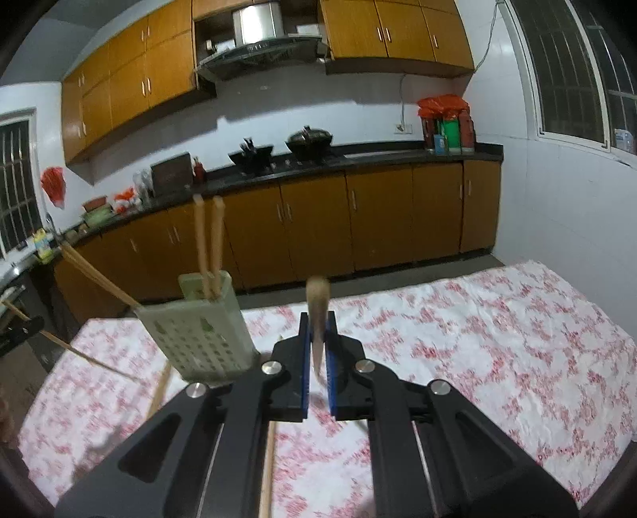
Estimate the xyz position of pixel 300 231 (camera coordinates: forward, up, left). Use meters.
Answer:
(1.462, 0.170, 0.097)

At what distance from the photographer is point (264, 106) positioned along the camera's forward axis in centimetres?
158.9

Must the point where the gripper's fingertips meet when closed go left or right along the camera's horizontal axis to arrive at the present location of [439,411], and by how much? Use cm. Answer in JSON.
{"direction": "right", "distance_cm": 3.6}

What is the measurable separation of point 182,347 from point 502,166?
1974 mm

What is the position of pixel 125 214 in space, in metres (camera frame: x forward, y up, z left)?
(1.409, 0.340, 1.443)

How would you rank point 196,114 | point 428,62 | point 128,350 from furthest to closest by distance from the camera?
point 196,114 > point 428,62 > point 128,350

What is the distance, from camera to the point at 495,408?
190 millimetres

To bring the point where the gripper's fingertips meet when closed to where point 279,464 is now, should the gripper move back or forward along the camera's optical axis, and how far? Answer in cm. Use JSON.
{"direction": "forward", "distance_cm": 6.0}

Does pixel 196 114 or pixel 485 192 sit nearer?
pixel 485 192

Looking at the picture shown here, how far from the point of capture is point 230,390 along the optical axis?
71mm

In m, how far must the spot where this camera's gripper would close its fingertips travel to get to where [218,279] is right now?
0.13

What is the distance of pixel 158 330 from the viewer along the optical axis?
0.25 meters

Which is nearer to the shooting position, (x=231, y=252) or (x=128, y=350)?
(x=128, y=350)

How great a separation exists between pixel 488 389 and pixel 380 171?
1.30 meters

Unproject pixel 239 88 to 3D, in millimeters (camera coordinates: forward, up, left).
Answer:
(1504, 1346, 607)

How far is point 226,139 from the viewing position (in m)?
1.68

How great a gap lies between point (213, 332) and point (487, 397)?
341 mm

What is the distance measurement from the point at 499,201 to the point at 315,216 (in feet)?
4.47

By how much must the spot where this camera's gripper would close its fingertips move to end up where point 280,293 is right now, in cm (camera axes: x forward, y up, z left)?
(150.0, -19.0, 24.7)

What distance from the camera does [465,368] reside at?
0.850 feet

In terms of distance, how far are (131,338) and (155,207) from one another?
1263 millimetres

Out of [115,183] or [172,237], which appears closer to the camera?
[172,237]

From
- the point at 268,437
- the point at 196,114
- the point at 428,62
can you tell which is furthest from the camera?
the point at 196,114

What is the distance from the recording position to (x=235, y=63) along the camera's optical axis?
1.17 meters

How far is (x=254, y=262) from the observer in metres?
1.54

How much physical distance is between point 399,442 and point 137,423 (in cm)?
37.6

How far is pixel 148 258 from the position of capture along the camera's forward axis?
58.26 inches
